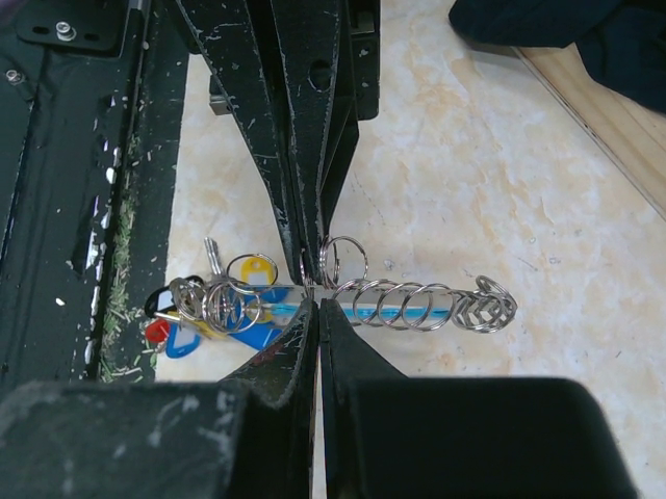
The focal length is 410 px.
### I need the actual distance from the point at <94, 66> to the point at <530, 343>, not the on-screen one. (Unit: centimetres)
40.3 cm.

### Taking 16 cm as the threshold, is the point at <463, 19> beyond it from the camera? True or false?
True.

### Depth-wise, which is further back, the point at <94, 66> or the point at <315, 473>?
The point at <94, 66>.

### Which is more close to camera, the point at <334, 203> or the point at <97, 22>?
The point at <334, 203>.

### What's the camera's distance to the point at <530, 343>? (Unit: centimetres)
32.1 cm.

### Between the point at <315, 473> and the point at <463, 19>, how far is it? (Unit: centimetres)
39.3 cm.

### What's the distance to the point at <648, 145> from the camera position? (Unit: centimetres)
34.2 cm.

